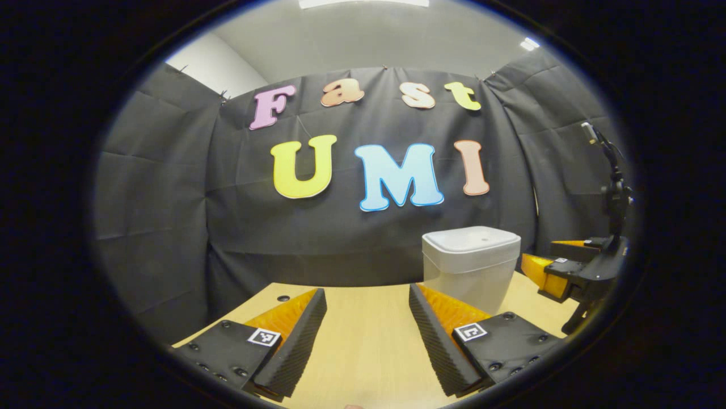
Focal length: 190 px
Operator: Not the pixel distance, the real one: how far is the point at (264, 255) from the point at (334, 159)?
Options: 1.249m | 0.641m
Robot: 0.641m
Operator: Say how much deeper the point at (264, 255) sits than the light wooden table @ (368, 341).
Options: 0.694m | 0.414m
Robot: 0.414m
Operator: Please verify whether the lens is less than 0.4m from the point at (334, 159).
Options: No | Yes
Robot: No
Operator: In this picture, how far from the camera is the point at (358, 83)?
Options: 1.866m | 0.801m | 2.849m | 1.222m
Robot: 0.801m
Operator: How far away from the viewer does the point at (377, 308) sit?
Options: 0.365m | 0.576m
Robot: 0.576m
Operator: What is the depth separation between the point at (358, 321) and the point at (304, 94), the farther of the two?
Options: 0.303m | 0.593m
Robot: 0.303m
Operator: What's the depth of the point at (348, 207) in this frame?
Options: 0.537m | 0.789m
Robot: 0.789m
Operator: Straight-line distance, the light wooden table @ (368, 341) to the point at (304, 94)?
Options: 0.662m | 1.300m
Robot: 1.300m
